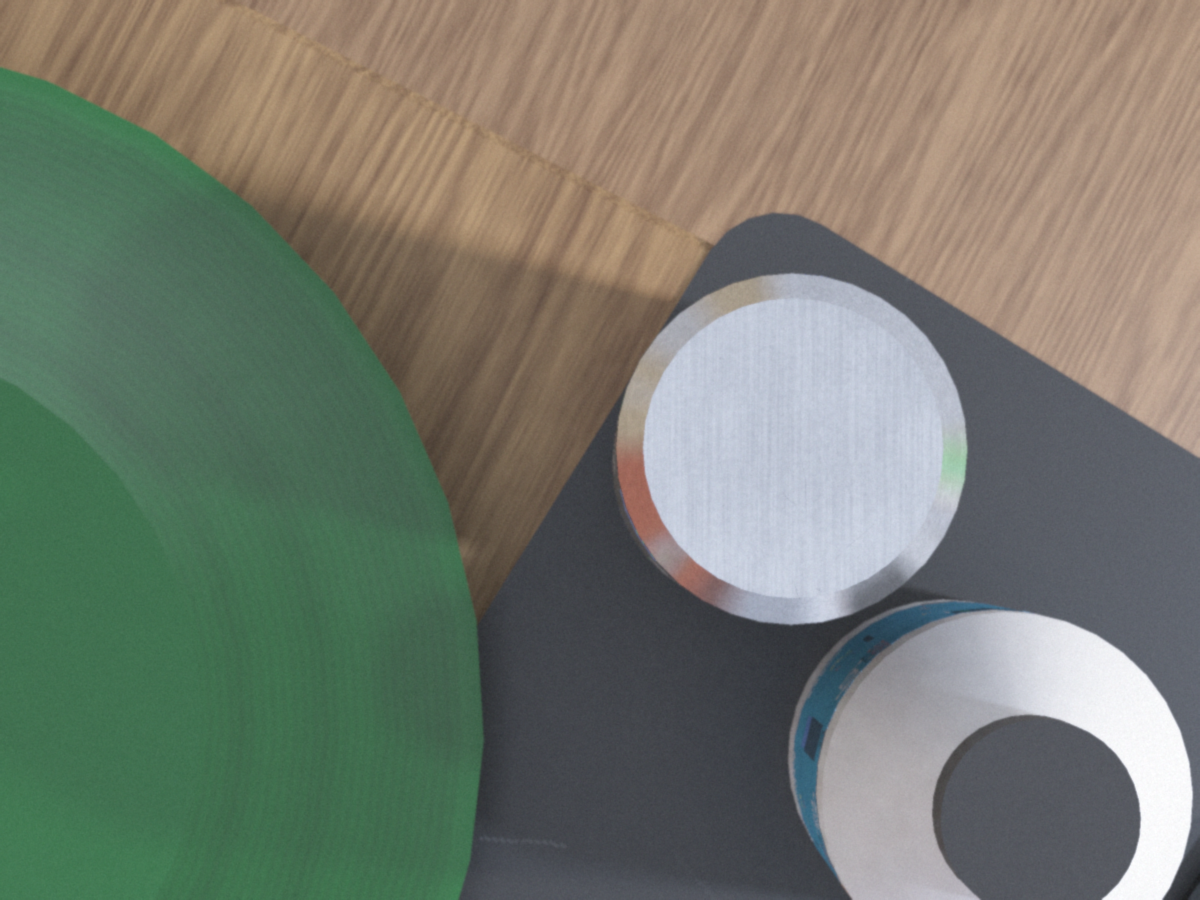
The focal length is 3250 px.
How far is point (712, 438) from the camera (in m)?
0.49
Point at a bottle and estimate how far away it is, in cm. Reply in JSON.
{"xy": [988, 761], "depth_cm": 48.7}
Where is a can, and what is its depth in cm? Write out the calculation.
Location: (789, 449)
Edges: (745, 617), (837, 280)
Size in pixels = √((837 - 745)² + (617 - 280)²) = 349 px
Actual size ≈ 5.3 cm
Depth = focal length · actual size / size in pixels = 3250 · 5.3 / 349 = 49.4 cm
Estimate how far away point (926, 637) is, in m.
0.53
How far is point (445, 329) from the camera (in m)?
0.62
